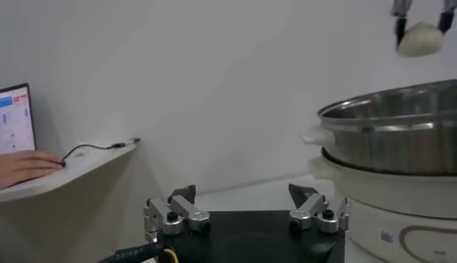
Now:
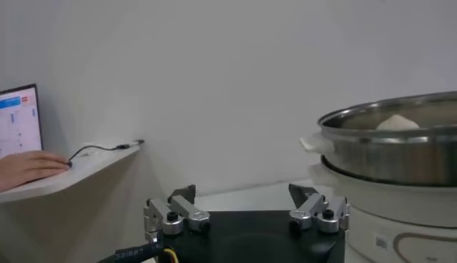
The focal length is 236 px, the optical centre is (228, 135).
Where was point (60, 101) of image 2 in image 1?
[53, 101]
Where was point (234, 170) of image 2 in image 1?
[233, 167]
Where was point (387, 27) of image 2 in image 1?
[386, 16]
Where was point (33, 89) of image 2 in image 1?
[25, 89]
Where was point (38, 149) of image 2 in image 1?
[32, 149]
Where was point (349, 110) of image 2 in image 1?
[350, 101]
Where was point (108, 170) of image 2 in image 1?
[104, 170]
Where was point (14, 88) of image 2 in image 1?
[6, 88]
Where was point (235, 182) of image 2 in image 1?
[234, 179]
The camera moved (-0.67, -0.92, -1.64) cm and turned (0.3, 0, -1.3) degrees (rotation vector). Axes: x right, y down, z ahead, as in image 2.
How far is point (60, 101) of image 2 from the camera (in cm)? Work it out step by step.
In image 1: (53, 101)
Lens distortion: small
With the camera's turn undone = (53, 101) rotated by (-0.3, 0, 1.3) degrees = (54, 98)
Shift in x = 54 - 60 = -6 px, too small to triangulate
Depth by eye ≈ 78.2 cm
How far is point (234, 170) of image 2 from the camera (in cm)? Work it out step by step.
In image 1: (233, 167)
Lens distortion: small
With the camera's turn undone = (233, 167) rotated by (-0.3, 0, 1.3) degrees = (232, 168)
Shift in x = 232 - 234 = -2 px, too small to triangulate
Depth by eye ≈ 76.6 cm
